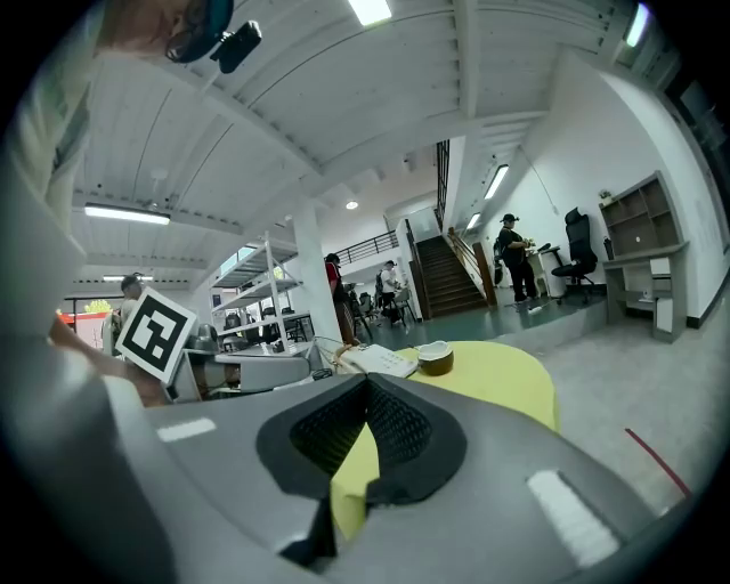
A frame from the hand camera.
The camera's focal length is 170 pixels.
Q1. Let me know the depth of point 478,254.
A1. About 2.87 m.

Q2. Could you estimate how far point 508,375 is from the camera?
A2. About 0.29 m.

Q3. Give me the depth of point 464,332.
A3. About 1.94 m.

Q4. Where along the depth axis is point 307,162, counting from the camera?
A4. About 1.66 m.

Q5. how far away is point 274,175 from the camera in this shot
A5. About 1.82 m.

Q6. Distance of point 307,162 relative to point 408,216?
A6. About 5.79 m.

